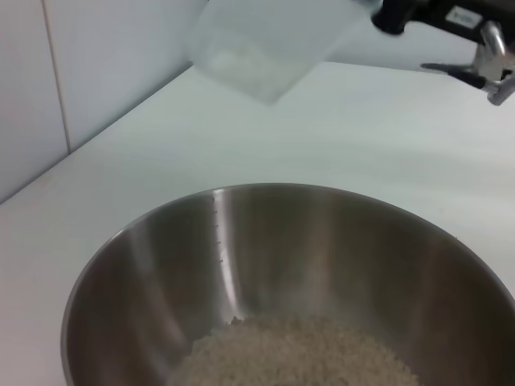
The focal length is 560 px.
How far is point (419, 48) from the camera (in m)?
0.801
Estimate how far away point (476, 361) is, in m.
0.298
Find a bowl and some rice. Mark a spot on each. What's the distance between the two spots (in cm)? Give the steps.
Bowl: at (164, 257), depth ≈ 36.0 cm
Rice: at (302, 354), depth ≈ 35.8 cm
Offset in the image plane ≈ 10.7 cm
Depth offset = 36.0 − 35.8 = 0.2 cm
Straight-line distance = √(offset in the image plane² + depth offset²) = √(10.7² + 0.2²) = 10.7 cm
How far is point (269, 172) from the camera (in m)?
0.563
